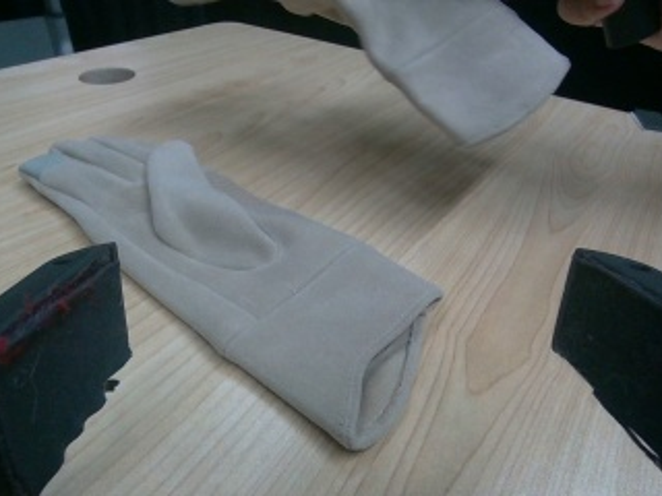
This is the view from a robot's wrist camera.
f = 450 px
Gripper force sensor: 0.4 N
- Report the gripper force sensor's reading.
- The gripper force sensor reads 0.4 N.
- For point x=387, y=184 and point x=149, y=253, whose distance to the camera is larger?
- Point x=387, y=184
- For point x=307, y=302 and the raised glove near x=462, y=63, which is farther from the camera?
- The raised glove near x=462, y=63
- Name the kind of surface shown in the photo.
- A light wood-grain tabletop
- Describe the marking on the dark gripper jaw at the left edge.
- It has red smudges along its upper part.
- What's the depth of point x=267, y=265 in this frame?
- 8.3 in
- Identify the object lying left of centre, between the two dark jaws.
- A beige glove
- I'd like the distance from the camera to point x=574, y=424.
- 6.2 in
